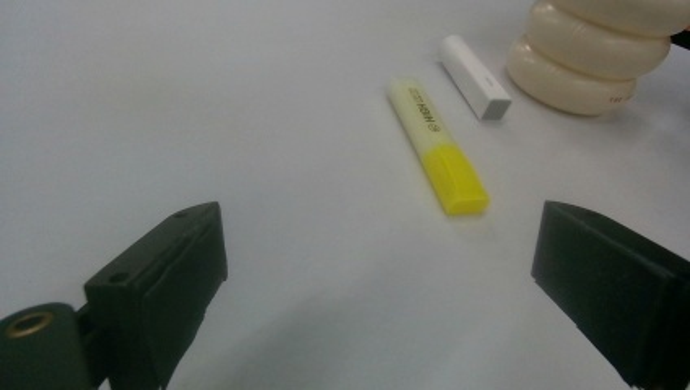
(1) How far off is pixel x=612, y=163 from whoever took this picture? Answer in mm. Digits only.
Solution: 247
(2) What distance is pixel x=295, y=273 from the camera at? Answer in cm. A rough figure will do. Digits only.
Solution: 15
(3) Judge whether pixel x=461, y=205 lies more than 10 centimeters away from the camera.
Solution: yes
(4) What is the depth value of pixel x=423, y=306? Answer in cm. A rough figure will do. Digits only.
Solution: 15
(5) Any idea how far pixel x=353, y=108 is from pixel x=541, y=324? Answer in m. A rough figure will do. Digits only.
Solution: 0.16
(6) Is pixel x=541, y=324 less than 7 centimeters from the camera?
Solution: no
